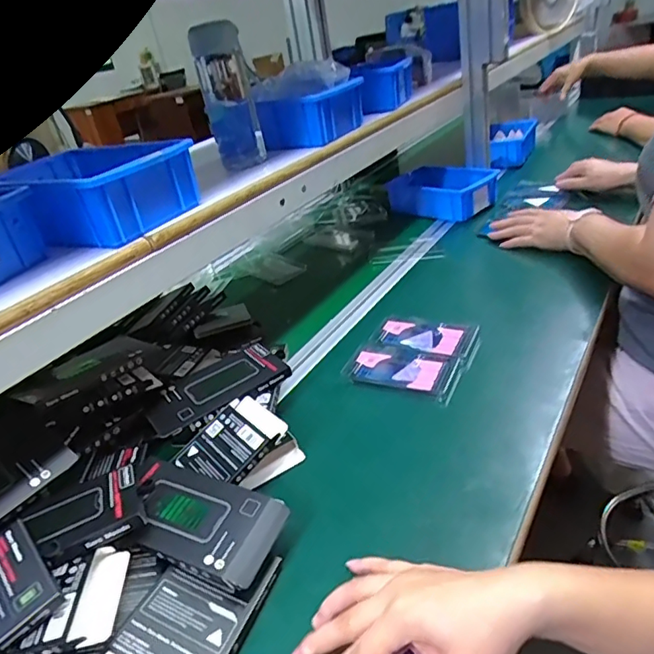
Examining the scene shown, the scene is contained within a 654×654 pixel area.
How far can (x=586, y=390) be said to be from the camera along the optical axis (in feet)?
2.48

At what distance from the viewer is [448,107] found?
1.16 meters

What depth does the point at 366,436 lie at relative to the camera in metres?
0.54

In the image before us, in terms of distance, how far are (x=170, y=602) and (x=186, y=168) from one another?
0.39 m

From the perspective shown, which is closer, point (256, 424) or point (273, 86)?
point (256, 424)

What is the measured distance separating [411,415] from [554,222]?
448 millimetres

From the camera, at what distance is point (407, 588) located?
356 millimetres

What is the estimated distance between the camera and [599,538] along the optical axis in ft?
3.49

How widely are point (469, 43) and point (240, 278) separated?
62.7 cm

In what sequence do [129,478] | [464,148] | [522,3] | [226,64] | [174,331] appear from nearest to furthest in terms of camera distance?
1. [129,478]
2. [226,64]
3. [174,331]
4. [464,148]
5. [522,3]

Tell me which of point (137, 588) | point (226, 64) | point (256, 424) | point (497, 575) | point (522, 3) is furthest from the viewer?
point (522, 3)

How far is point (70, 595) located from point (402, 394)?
0.36 meters

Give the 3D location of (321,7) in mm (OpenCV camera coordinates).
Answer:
(-12, -673, 1125)

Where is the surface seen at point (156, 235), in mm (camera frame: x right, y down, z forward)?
(-159, -85, 496)

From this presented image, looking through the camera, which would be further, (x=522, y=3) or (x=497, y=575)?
(x=522, y=3)

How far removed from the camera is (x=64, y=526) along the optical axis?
41.6cm

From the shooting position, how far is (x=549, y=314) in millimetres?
729

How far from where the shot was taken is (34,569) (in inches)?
14.48

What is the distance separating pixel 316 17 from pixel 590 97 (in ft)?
3.45

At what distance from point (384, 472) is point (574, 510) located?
809 millimetres

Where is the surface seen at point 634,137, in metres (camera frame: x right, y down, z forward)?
(0.738, -0.454, 1.273)

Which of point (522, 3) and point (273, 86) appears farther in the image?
point (522, 3)

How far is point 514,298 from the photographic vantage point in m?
0.79
